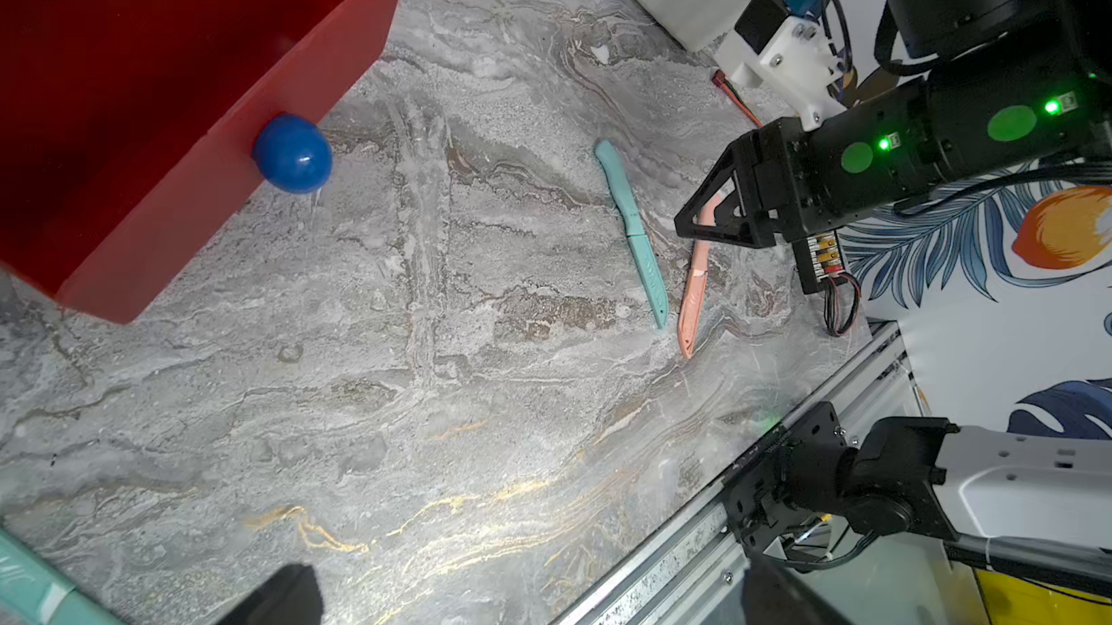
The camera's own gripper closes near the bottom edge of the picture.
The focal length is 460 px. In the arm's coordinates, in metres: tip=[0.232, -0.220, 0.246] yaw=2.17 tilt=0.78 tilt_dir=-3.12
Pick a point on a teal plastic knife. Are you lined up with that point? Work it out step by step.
Teal plastic knife: at (646, 264)
Going straight down, the gripper lands at: (365, 471)
Error right in the image ≈ 0.237 m
Error up in the image ≈ 0.161 m
Image right, in the arm's axes = (cos(yaw), sin(yaw)) = (cos(2.17), sin(2.17)) = (-0.564, 0.826)
Image up, in the arm's axes = (-sin(yaw), cos(yaw)) = (-0.826, -0.564)
Move = error right × image right + error up × image up = 0.237 × (-0.564, 0.826) + 0.161 × (-0.826, -0.564) = (-0.267, 0.105) m
New position = tip + move = (0.232, -0.220) + (-0.267, 0.105) = (-0.035, -0.115) m
Length of the move = √((-0.267)² + 0.105²) = 0.287 m
Lined up (within 0.02 m)? 0.287 ≥ 0.02, so no
